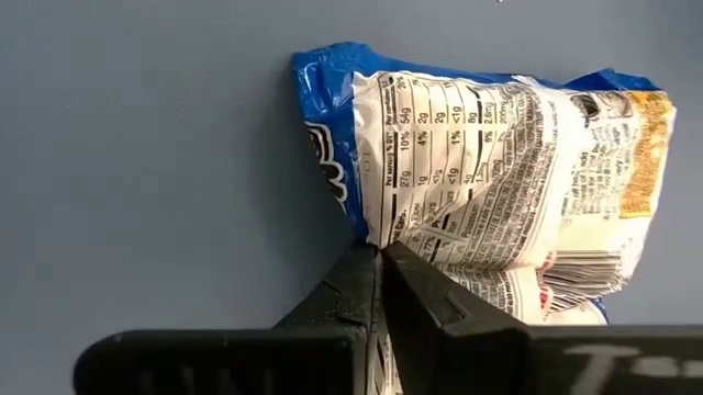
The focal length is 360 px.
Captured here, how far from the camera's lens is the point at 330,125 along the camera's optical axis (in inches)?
3.60

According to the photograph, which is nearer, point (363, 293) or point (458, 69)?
point (363, 293)

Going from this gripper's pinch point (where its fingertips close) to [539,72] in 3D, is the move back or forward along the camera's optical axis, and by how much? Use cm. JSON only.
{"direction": "forward", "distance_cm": 2.0}

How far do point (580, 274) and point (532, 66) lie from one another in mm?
74

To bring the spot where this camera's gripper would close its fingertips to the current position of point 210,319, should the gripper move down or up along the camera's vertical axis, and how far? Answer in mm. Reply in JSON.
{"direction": "down", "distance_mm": 19}

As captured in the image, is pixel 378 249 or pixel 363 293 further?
pixel 378 249

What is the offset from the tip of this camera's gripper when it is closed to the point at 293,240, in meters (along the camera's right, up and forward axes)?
(-0.028, 0.005, 0.003)

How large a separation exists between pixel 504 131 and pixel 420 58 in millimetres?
37

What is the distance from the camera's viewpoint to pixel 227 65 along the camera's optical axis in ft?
0.319

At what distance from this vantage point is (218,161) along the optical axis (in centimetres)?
10.1

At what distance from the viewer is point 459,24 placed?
4.55 inches

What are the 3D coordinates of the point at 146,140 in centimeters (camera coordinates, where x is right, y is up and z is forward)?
(-5.3, 1.5, 9.5)

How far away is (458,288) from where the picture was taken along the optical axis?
0.074 metres

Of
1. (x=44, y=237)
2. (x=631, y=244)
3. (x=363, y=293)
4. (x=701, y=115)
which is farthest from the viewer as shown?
(x=701, y=115)

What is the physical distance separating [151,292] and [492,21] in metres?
0.137

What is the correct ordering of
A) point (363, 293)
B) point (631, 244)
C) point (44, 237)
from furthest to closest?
point (631, 244)
point (44, 237)
point (363, 293)

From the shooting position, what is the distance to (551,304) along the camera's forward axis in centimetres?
11.8

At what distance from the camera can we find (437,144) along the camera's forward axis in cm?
9.3

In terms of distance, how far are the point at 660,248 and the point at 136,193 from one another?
22.0cm

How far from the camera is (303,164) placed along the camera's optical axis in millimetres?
109

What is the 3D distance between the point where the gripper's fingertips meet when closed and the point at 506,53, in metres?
0.083

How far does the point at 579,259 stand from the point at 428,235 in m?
0.054

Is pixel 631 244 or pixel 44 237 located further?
pixel 631 244

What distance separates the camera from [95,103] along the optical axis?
3.52 inches

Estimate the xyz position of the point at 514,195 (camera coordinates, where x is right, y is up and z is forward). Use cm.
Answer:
(4.7, 0.1, 10.2)

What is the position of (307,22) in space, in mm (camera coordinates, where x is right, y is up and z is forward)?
(-12, 50, 101)
